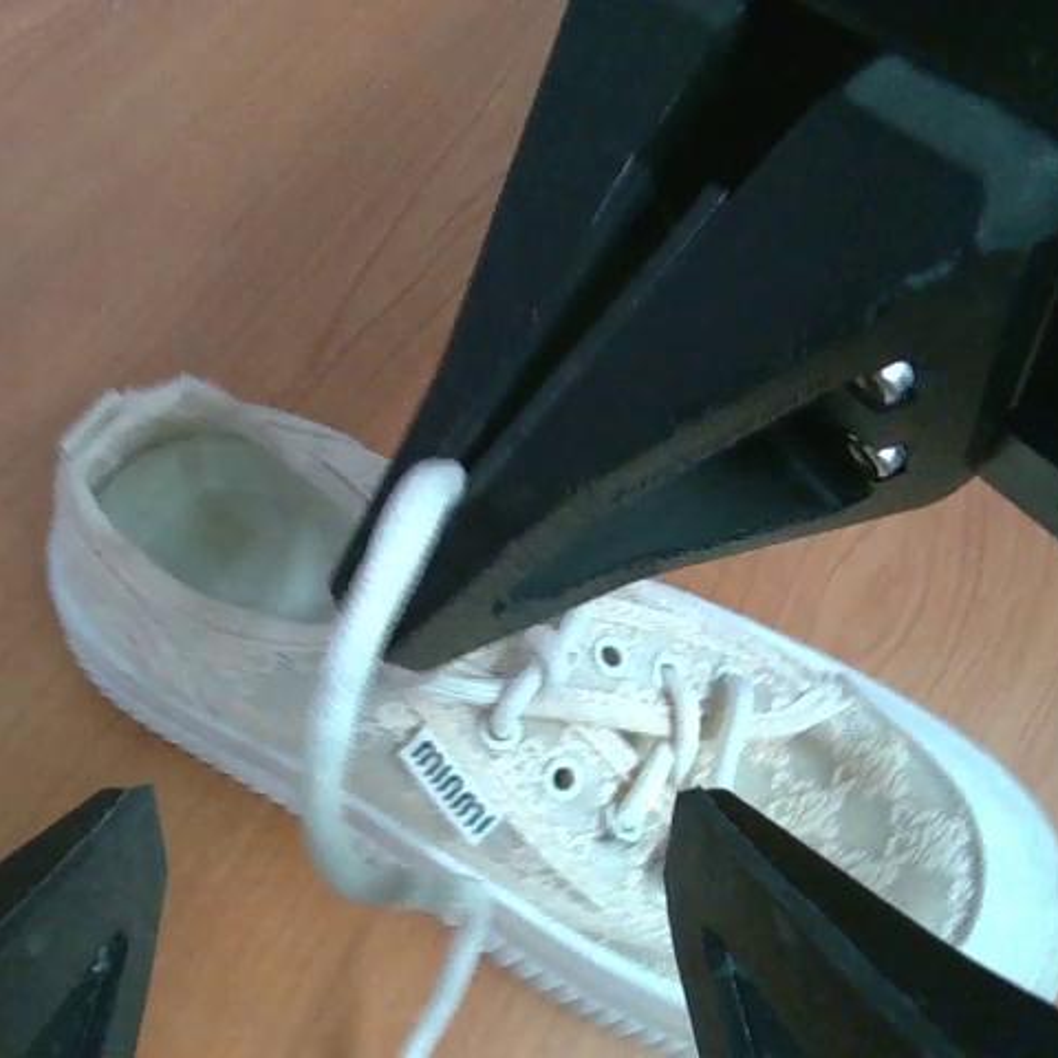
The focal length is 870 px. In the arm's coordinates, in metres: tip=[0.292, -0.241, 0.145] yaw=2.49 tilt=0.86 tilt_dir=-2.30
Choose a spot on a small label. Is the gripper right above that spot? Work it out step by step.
Small label: at (452, 785)
Where the gripper would land: (379, 879)
Offset right in the image: about 0.013 m
Offset up in the image: about 0.018 m
Image right, in the arm's axes = (cos(yaw), sin(yaw)) = (cos(2.49), sin(2.49)) = (-0.795, 0.606)
Image up, in the arm's axes = (-sin(yaw), cos(yaw)) = (-0.606, -0.795)
Move = offset right * image right + offset up * image up = 0.013 * (-0.795, 0.606) + 0.018 * (-0.606, -0.795) = (-0.021, -0.006) m
Goal = tip + move = (0.292, -0.241) + (-0.021, -0.006) = (0.271, -0.247) m
Distance to move = sqrt((-0.021)^2 + (-0.006)^2) = 0.022 m
Lined up (within 0.02 m)? 0.022 >= 0.02, so no
